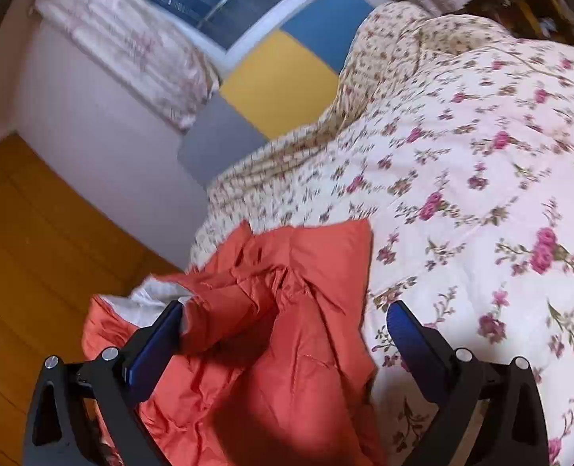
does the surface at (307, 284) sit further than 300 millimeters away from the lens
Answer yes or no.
No
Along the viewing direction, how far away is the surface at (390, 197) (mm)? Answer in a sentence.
From where the picture was taken, the surface at (390, 197) is about 230 millimeters away.
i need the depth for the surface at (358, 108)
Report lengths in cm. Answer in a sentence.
The surface at (358, 108) lies at roughly 76.6 centimeters from the camera.
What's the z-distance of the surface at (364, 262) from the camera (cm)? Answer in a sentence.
The z-distance from the camera to the surface at (364, 262) is 19.3 centimeters.
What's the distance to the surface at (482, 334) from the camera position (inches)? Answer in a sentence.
Measured from the camera, the surface at (482, 334) is 3.8 inches away.
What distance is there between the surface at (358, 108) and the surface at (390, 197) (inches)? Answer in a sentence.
The distance separating the surface at (358, 108) and the surface at (390, 197) is roughly 27.1 inches.
